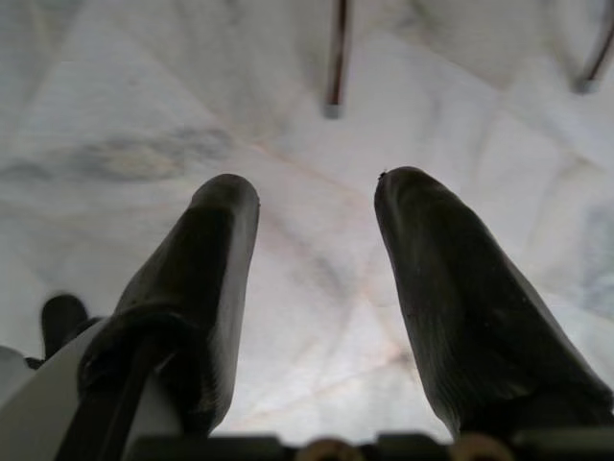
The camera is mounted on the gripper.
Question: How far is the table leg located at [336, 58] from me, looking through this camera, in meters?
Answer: The table leg located at [336, 58] sits about 0.559 meters away.

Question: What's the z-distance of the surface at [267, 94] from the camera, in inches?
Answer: The camera is 24.7 inches from the surface at [267, 94].

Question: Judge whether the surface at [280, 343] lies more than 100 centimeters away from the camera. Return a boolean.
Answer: false

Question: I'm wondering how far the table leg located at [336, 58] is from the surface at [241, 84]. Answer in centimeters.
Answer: Just about 16.3 centimeters.

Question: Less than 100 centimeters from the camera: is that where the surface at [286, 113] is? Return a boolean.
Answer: true

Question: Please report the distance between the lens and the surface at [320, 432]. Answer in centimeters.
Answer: Somewhere near 63.4 centimeters.

